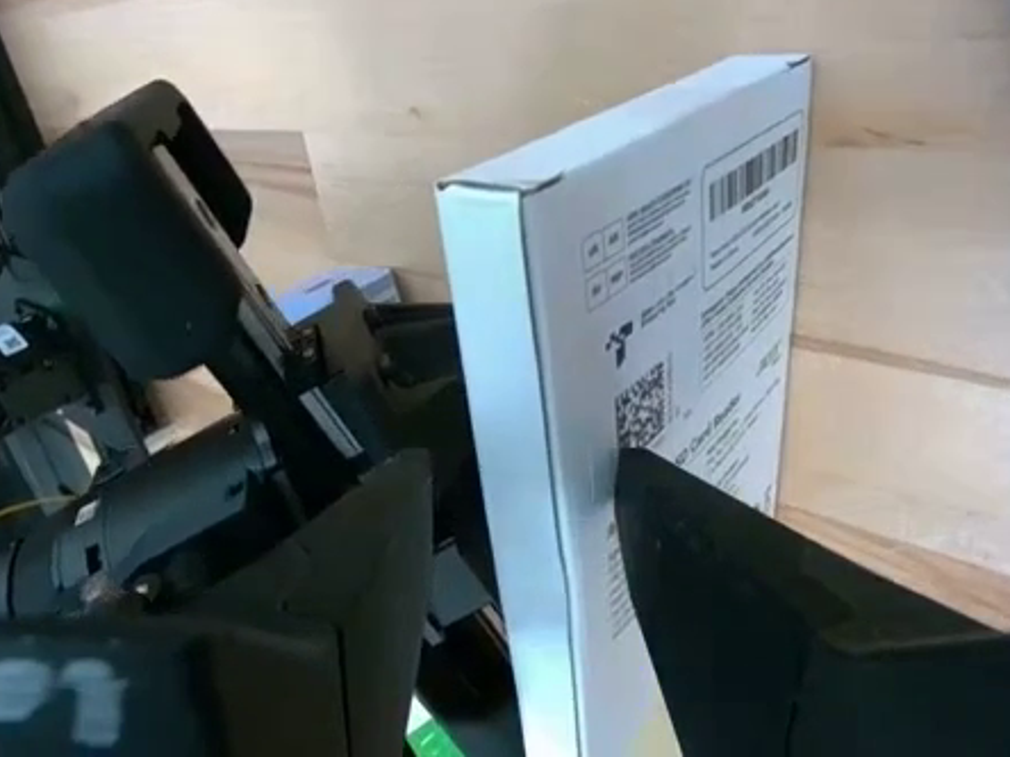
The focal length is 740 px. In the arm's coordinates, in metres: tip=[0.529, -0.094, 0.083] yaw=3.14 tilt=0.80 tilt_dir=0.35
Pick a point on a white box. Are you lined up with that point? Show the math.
White box: at (653, 371)
Spot straight below the gripper: (768, 293)
Offset right in the image ≈ 0.007 m, ignoring height (the point only appears left of the landing spot because of the viewpoint)
Offset up in the image ≈ 0.015 m, ignoring height (the point only appears below the landing spot because of the viewpoint)
Image right, in the arm's axes = (cos(yaw), sin(yaw)) = (cos(3.14), sin(3.14)) = (-1.000, 0.002)
Image up, in the arm's axes = (-sin(yaw), cos(yaw)) = (-0.002, -1.000)
Move = offset right × image right + offset up × image up = 0.007 × (-1.000, 0.002) + 0.015 × (-0.002, -1.000) = (-0.007, -0.015) m
Goal = tip + move = (0.529, -0.094) + (-0.007, -0.015) = (0.522, -0.109) m
Distance to move = √((-0.007)² + (-0.015)²) = 0.017 m
Lined up (within 0.02 m)? 0.017 < 0.02, so yes
